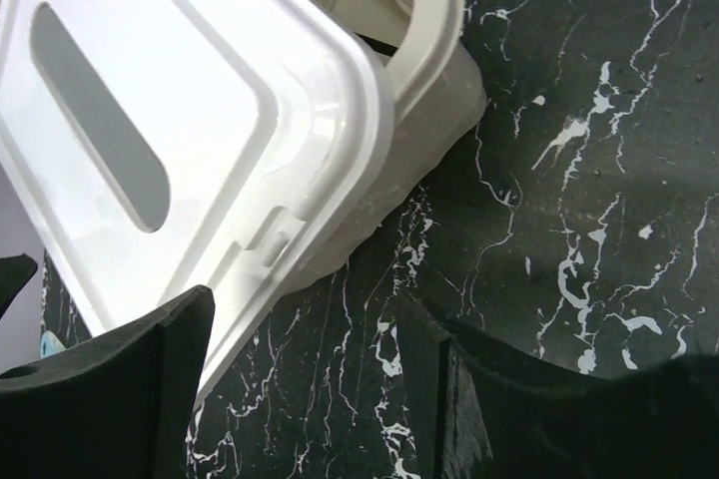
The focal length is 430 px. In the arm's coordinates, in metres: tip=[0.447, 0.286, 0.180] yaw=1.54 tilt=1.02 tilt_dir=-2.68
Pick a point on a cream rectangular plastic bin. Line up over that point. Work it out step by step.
Cream rectangular plastic bin: pixel (192, 135)
Where the gripper would land: (461, 266)
Error right in the image ≈ -0.062 m
Error up in the image ≈ 0.063 m
Image right, in the arm's axes = (cos(yaw), sin(yaw)) = (cos(1.54), sin(1.54)) = (0.031, 1.000)
Image up, in the arm's axes = (-sin(yaw), cos(yaw)) = (-1.000, 0.031)
Move = error right × image right + error up × image up = -0.062 × (0.031, 1.000) + 0.063 × (-1.000, 0.031) = (-0.065, -0.060) m
Goal = tip + move = (0.447, 0.286) + (-0.065, -0.060) = (0.382, 0.226) m
Length of the move = √((-0.065)² + (-0.060)²) = 0.088 m
Lined up already (within 0.02 m)? 0.088 ≥ 0.02, so no
